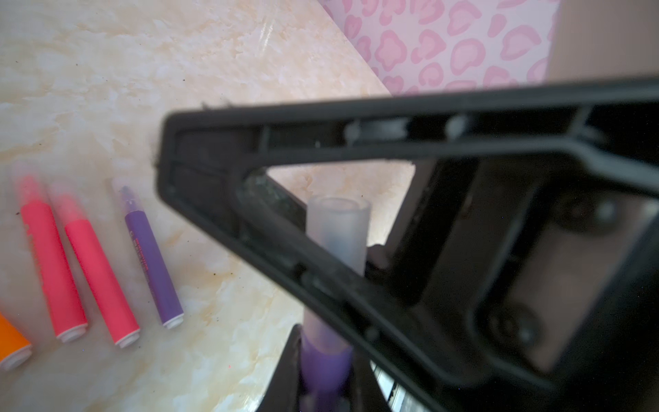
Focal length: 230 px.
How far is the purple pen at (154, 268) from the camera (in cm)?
19.8
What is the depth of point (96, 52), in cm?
25.7
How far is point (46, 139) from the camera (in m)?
0.202
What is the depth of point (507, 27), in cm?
49.0
